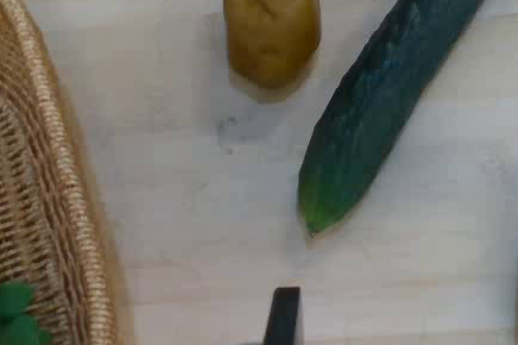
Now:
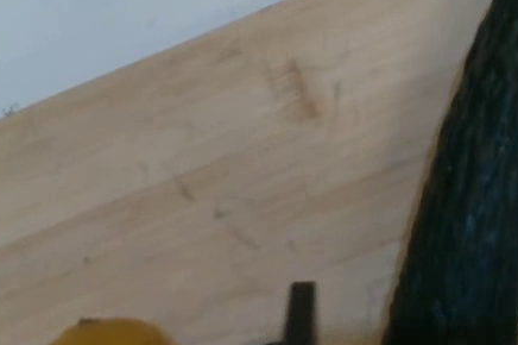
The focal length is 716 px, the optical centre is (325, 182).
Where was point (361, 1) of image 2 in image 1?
out of view
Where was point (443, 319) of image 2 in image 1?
out of view
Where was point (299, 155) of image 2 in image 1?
out of view
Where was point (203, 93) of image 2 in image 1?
out of view
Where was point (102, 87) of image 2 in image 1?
out of view
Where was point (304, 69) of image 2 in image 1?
out of view
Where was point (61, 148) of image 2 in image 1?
out of view
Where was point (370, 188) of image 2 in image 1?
out of view
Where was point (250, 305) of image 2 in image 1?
out of view
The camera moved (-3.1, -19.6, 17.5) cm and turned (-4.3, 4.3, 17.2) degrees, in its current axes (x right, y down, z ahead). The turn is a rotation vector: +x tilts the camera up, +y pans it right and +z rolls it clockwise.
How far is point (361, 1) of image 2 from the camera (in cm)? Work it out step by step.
Match in image 1: out of view, so can't triangulate
Depth: about 25.7 cm
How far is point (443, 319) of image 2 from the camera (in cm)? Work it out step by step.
Match in image 1: out of view, so can't triangulate
Depth: about 18.9 cm
